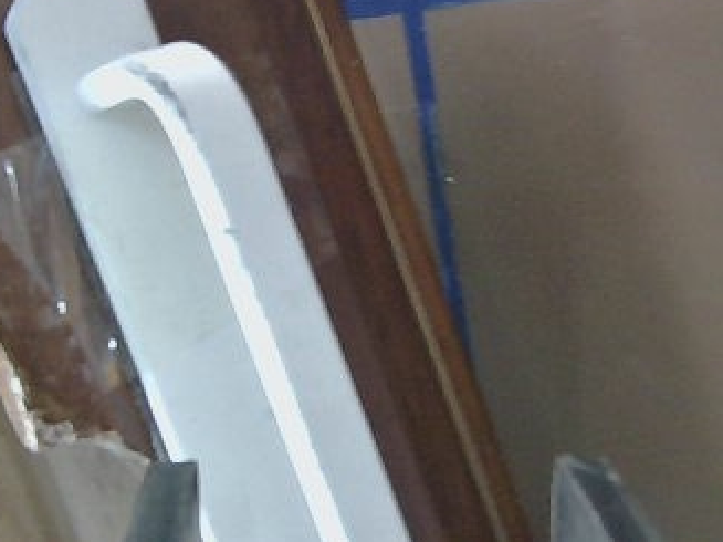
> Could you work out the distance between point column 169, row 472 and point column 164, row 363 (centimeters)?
4.6 cm
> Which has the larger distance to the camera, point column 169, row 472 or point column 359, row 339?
point column 359, row 339
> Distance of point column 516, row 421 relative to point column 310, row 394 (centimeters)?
21.0 cm
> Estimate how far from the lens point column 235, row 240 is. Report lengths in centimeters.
16.7 cm
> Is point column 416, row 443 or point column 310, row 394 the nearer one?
point column 310, row 394
